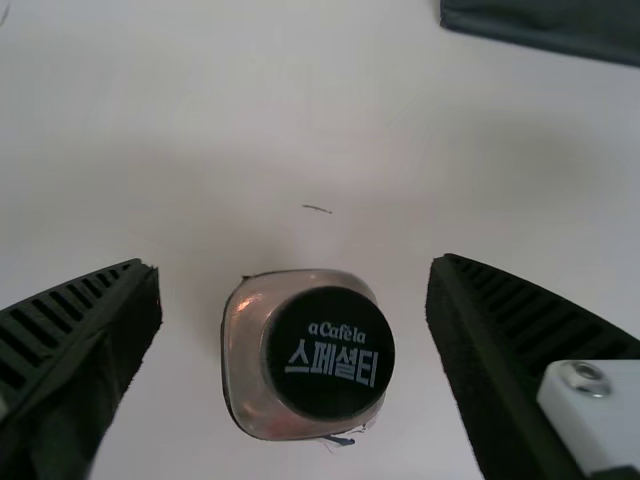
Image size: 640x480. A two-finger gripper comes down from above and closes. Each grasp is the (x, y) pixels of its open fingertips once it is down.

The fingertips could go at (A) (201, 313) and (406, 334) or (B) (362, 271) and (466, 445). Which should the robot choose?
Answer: A

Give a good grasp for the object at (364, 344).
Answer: [[320, 471], [322, 259]]

